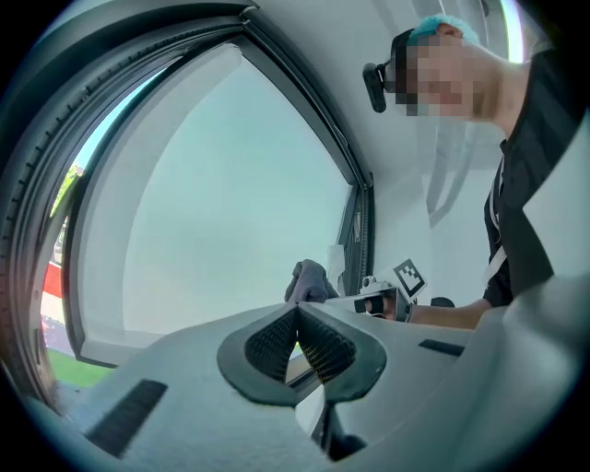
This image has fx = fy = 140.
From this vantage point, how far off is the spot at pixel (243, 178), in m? about 0.299m
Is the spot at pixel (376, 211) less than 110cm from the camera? yes
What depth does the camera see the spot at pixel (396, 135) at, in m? about 0.444m
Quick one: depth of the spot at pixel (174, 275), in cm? about 21.4cm
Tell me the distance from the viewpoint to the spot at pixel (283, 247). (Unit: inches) about 16.1in
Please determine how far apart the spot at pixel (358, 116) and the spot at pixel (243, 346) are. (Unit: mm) about 686mm
